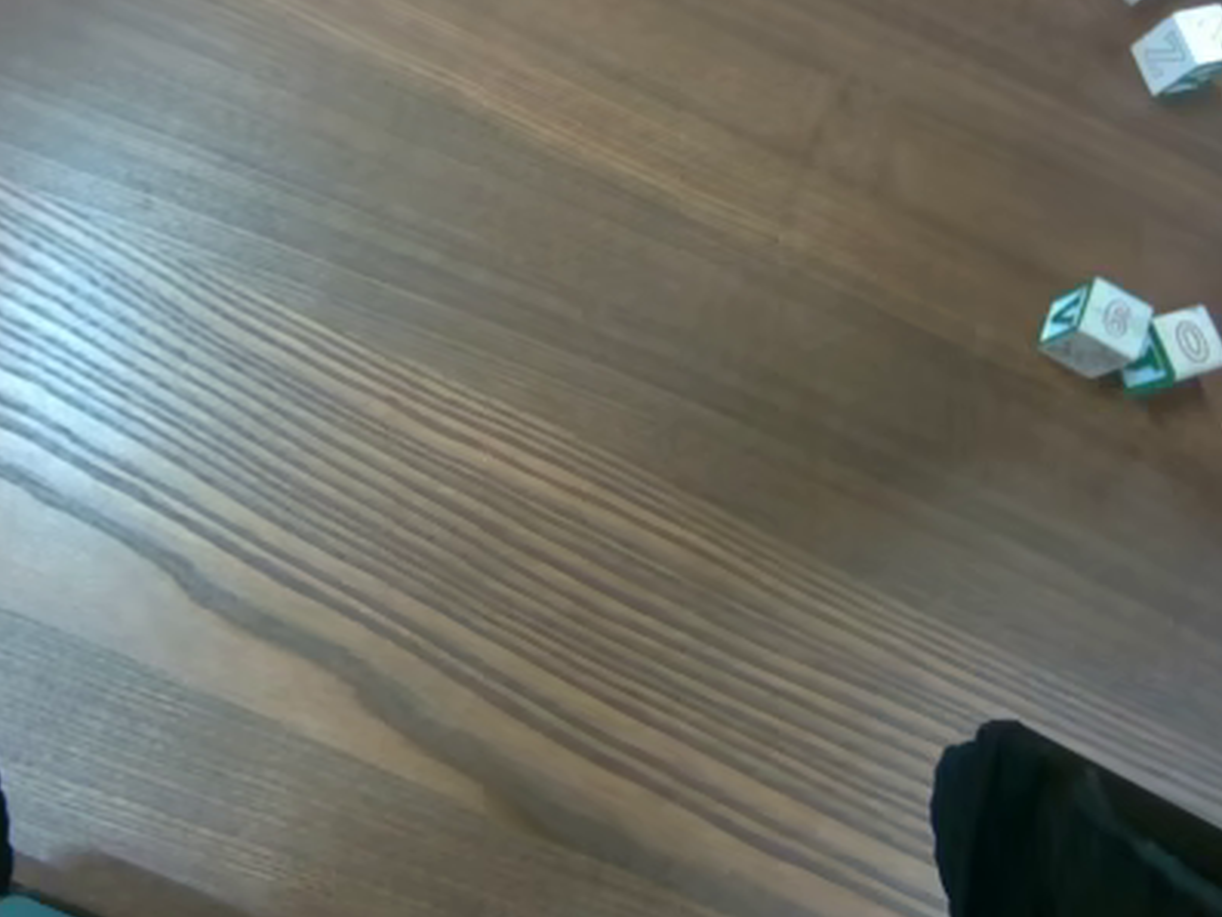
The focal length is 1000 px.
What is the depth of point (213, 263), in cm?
41.6
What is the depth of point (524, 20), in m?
0.468
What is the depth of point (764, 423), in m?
0.435
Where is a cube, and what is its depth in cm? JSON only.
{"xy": [1094, 321], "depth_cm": 43.7}
